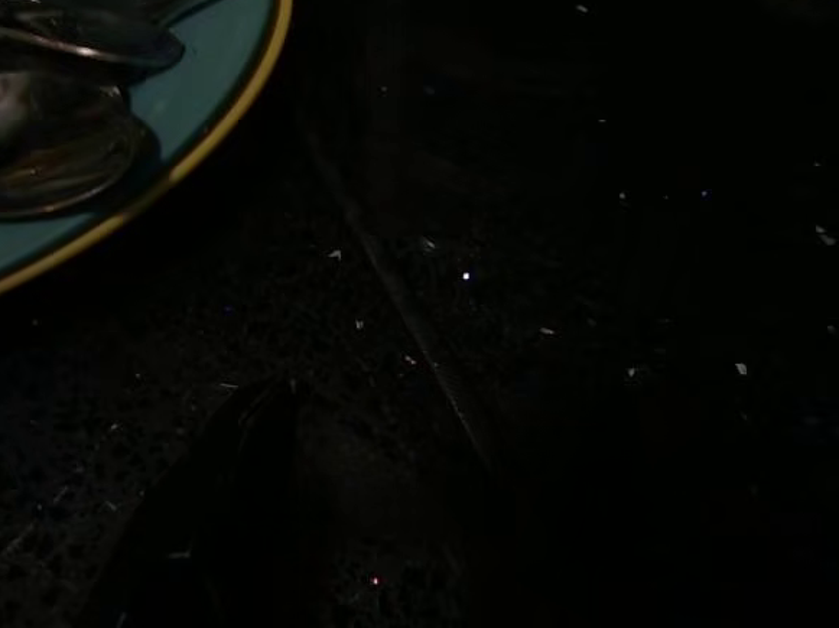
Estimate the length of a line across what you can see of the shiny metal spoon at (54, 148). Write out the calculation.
Physical span ~ 2.9 cm
Opposite edges: (54, 75), (54, 211)
Apparent span = 211 - 75 = 136 px
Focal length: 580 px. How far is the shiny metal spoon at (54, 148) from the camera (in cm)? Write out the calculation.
Depth = focal length * physical span / apparent span = 580 * 2.9 / 136 = 12.4 cm
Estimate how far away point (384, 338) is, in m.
0.129
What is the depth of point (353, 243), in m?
0.141
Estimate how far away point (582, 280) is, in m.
0.139
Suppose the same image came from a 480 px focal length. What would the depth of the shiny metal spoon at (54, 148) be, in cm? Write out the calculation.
Depth = focal length * physical span / apparent span = 480 * 2.9 / 136 = 10.2 cm
